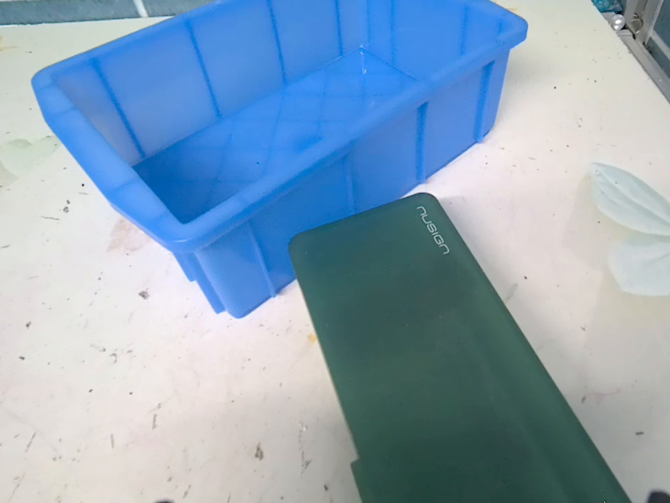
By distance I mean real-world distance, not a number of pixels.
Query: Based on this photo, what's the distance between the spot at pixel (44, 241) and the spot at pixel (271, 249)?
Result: 132 mm.
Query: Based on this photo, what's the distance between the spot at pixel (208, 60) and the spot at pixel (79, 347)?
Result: 153 mm.
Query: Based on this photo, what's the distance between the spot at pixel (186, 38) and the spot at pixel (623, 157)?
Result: 252 mm.
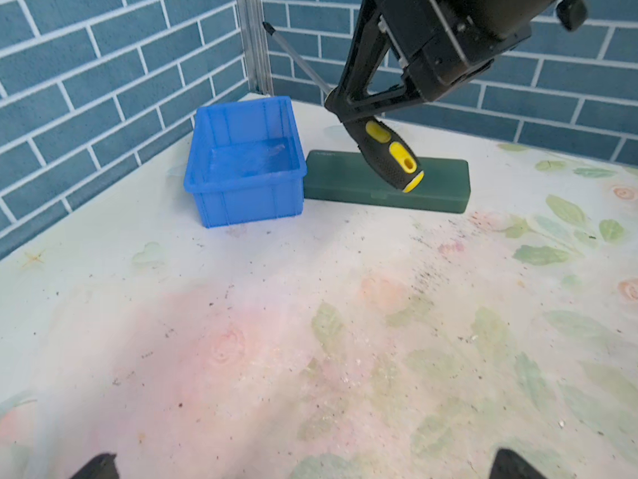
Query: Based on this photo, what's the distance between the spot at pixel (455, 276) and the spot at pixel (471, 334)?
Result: 60 mm.
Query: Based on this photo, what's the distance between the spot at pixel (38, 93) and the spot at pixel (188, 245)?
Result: 257 mm.
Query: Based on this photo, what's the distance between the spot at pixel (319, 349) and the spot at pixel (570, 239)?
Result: 284 mm.
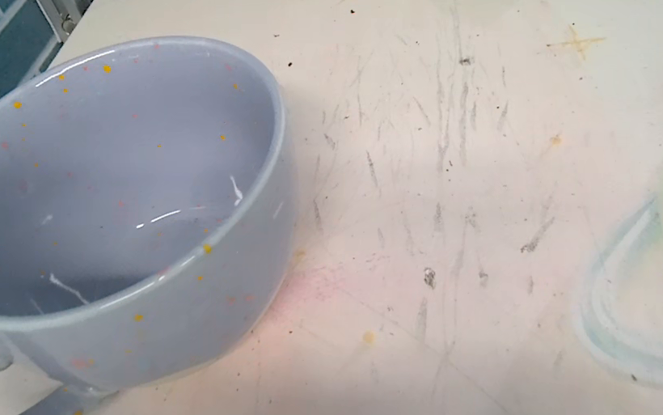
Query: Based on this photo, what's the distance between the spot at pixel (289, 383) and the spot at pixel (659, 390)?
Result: 123 mm.
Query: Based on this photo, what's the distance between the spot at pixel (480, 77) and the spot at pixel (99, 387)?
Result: 218 mm.
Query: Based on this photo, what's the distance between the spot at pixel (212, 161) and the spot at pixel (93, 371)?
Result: 92 mm.
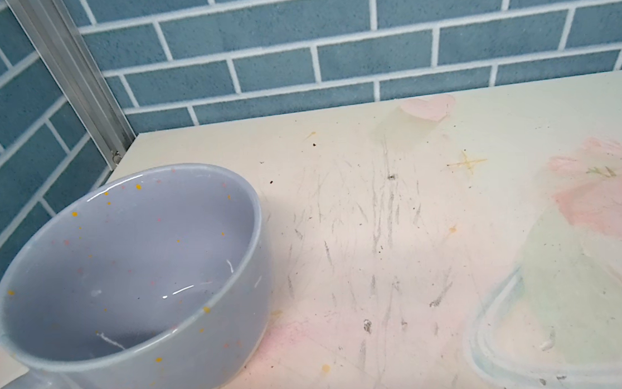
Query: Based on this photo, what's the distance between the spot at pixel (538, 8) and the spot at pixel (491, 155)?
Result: 165 mm.
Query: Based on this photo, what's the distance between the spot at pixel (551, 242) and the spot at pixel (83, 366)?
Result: 249 mm.
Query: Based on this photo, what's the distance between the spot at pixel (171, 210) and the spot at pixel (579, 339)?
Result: 225 mm.
